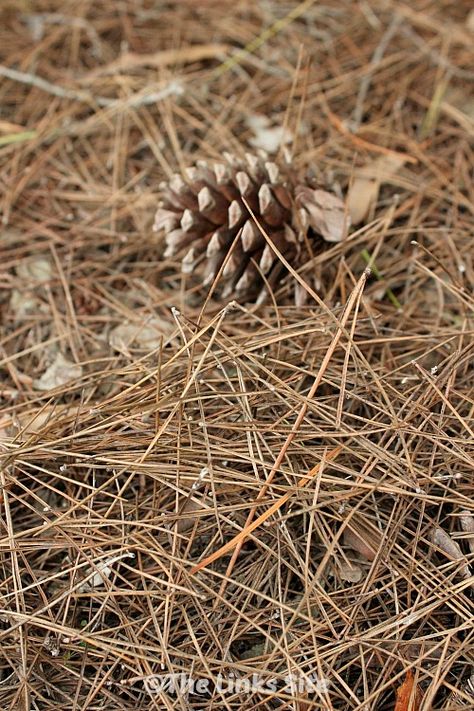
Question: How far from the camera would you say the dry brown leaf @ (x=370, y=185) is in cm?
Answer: 50.0 centimetres

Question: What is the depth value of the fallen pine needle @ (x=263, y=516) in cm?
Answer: 38.8 centimetres

